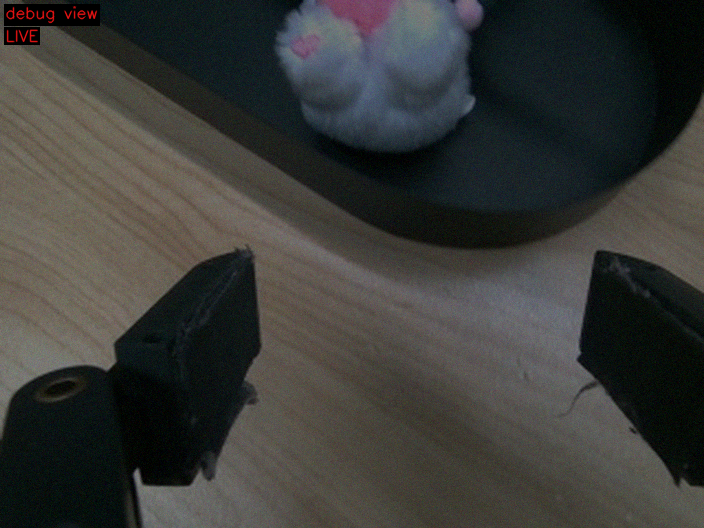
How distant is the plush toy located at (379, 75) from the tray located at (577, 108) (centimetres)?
8.8
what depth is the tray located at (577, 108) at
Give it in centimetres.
17.3
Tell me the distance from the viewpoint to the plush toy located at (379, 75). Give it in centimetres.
13.0
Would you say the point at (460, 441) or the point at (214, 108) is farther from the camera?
point at (214, 108)
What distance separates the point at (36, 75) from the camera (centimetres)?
18.5
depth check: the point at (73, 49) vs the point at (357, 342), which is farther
point at (73, 49)
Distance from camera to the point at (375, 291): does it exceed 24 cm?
no
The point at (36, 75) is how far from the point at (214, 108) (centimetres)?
8.0
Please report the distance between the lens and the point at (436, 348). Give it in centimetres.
14.7
